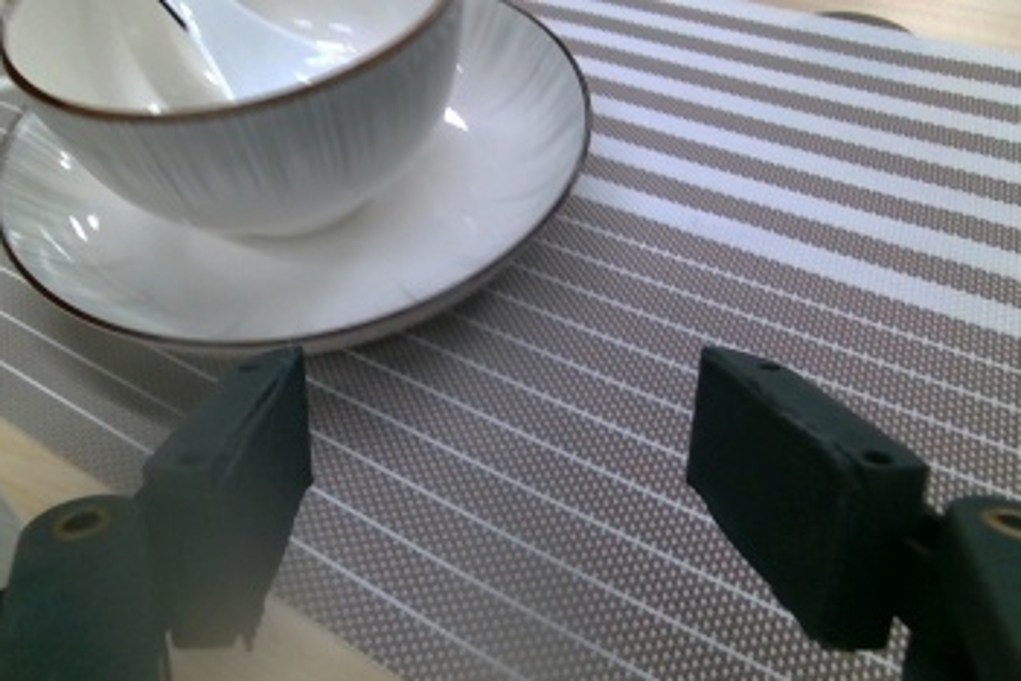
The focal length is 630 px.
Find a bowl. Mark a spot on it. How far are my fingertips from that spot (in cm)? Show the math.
Where the fingertips would meet: at (493, 384), depth ≈ 11.2 cm
Bowl: at (245, 112), depth ≈ 12.6 cm
Forward = object depth - fingertip depth = 12.6 - 11.2 = 1.4 cm
Right of the fingertips ≈ -4.8 cm
Down from the fingertips ≈ -5.4 cm
Distance = √(forward² + right² + down²) = √(1.4² + (-4.8)² + (-5.4)²) = 7.4 cm
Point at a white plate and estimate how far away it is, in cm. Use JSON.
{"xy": [173, 283], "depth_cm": 18.9}
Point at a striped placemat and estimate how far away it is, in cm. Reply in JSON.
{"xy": [807, 219], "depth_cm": 20.1}
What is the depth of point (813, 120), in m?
0.229
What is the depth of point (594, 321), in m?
0.183
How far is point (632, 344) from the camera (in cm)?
17.7
